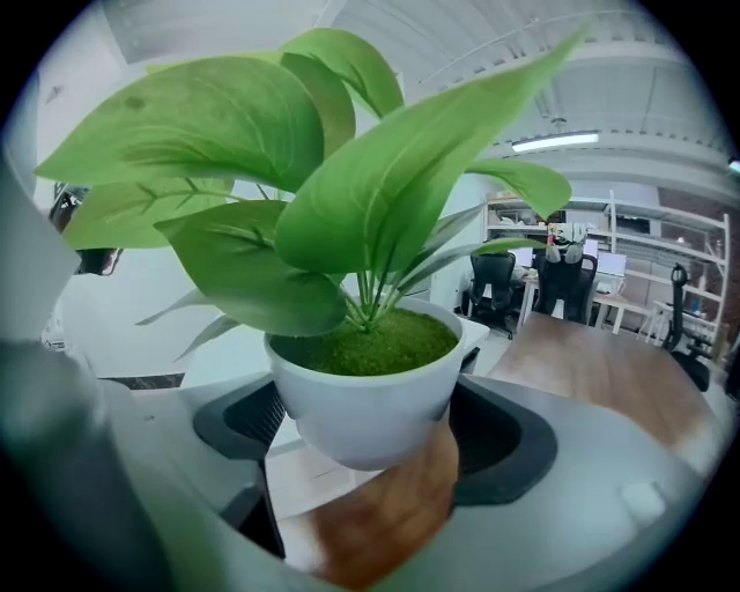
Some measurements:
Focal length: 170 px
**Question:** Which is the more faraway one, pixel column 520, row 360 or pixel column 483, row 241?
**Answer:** Pixel column 483, row 241.

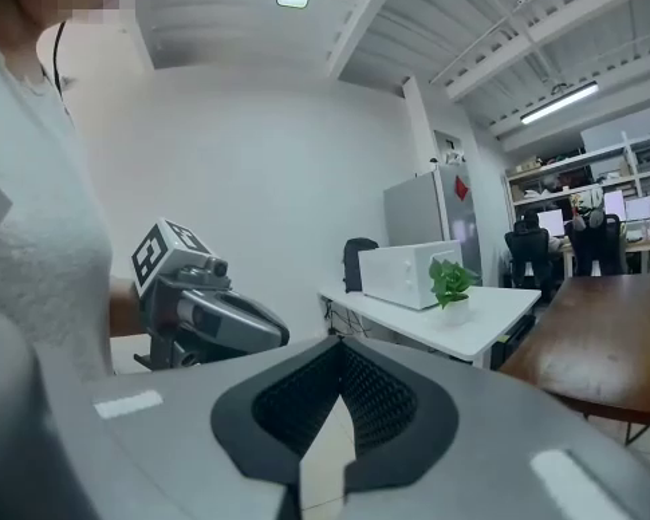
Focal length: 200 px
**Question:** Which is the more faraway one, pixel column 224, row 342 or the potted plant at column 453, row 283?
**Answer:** The potted plant at column 453, row 283.

